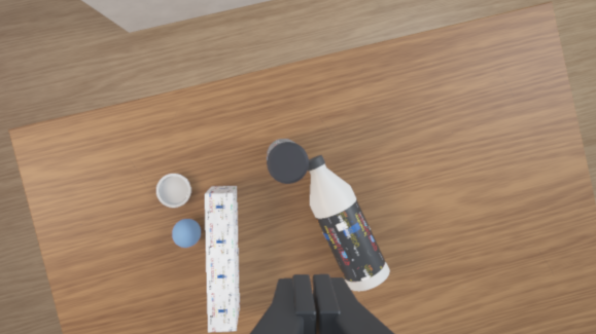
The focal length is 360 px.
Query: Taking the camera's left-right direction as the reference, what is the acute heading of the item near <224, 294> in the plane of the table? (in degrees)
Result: 89
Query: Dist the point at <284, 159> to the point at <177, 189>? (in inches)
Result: 8.6
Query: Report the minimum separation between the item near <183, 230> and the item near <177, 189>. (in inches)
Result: 0.8
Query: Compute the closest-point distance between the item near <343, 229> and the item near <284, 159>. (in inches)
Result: 0.2
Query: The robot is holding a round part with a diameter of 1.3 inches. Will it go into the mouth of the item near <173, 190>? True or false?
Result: true
